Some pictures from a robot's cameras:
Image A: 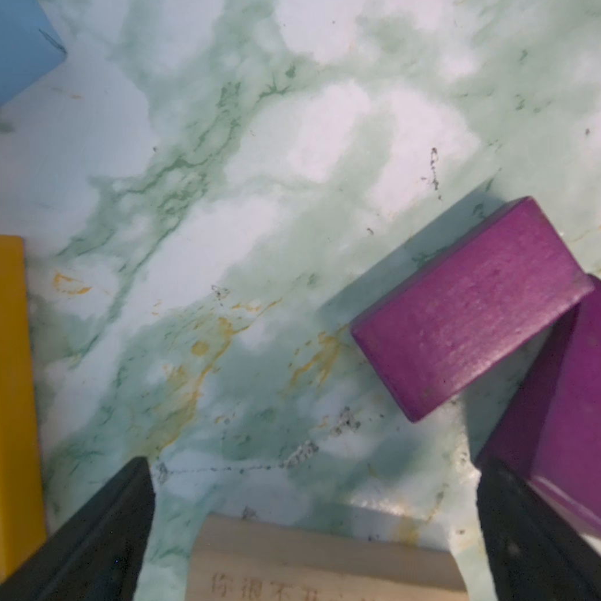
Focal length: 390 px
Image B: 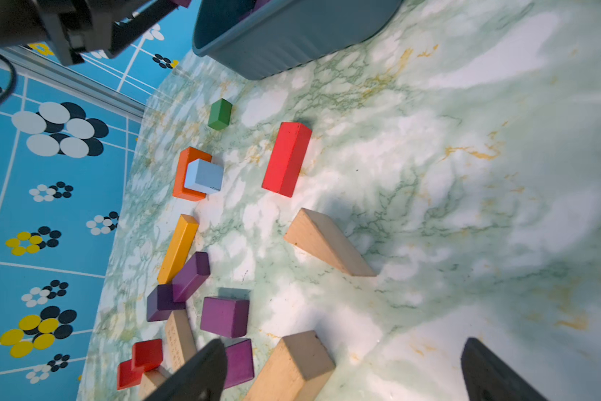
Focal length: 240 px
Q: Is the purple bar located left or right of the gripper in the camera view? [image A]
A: Right.
